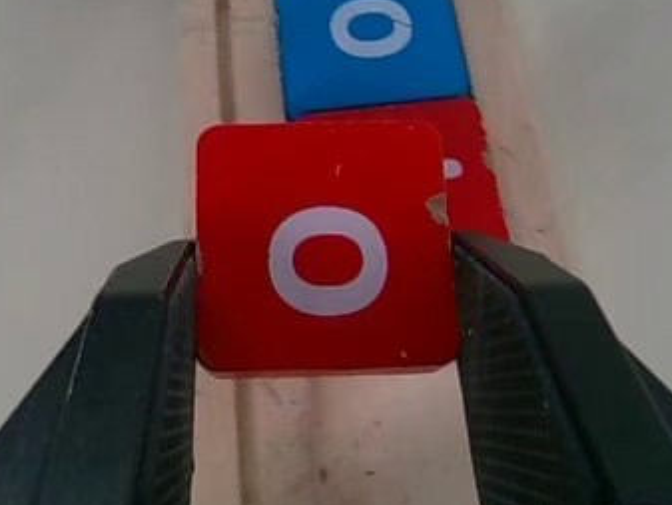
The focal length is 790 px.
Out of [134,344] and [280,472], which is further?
[280,472]

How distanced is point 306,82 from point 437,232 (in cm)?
4.4

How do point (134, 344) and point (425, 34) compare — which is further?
point (425, 34)

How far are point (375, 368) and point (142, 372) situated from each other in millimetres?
32

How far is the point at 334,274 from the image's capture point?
9.3 cm

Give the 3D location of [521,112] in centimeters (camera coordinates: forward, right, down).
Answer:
(14.0, 3.3, -2.5)

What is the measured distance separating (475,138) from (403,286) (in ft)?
0.127

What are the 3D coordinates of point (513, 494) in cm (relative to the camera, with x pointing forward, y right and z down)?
(7.9, 1.7, 2.3)

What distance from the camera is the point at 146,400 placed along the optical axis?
0.214ft

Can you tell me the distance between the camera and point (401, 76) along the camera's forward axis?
12.7cm

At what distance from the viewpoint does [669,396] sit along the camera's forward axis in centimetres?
6.8

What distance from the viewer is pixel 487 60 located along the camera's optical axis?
0.144m

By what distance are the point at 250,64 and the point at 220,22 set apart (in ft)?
0.039

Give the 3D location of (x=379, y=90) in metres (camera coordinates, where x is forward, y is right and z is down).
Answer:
(0.126, 0.007, -0.026)

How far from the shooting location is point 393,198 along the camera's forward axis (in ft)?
0.318

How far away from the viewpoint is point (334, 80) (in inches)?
5.01

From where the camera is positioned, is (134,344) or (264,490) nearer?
(134,344)

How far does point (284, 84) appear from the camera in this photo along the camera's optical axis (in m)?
0.131

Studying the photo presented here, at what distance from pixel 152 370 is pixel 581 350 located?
0.037 metres

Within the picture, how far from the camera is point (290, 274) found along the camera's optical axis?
9.3 centimetres
